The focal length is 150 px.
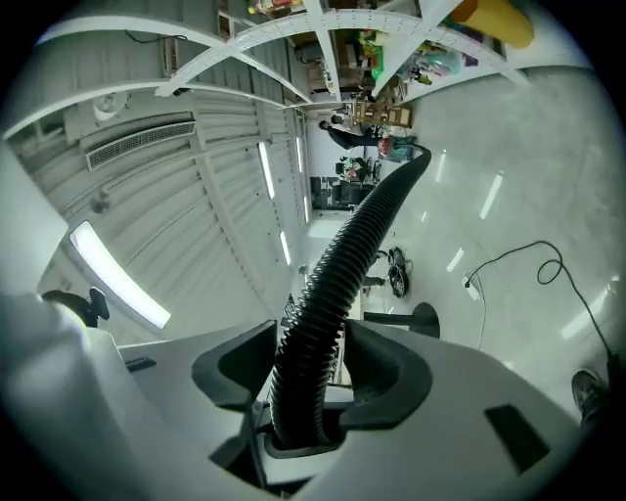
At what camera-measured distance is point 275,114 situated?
3442mm

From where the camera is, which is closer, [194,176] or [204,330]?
[194,176]

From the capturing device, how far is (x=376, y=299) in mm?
3065

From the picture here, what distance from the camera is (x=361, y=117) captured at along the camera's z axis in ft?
5.172

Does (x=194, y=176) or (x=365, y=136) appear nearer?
(x=194, y=176)

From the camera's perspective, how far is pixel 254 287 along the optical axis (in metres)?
3.481

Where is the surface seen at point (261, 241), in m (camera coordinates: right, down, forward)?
(-1.247, -0.182, 3.736)

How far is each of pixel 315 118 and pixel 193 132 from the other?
5.893 m

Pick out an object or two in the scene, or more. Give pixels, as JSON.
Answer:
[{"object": "hose", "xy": [337, 284]}]

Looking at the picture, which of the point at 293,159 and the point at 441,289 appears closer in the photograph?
the point at 441,289

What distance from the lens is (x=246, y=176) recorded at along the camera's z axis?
9.349 feet

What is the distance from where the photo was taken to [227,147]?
82.41 inches

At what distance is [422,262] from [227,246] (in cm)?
300.9

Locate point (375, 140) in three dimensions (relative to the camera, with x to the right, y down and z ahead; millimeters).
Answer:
(1522, -2510, 2835)

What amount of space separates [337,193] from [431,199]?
6.620ft

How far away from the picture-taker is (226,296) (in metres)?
2.542

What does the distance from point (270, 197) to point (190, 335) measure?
3043 mm

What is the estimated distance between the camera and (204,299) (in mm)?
2043
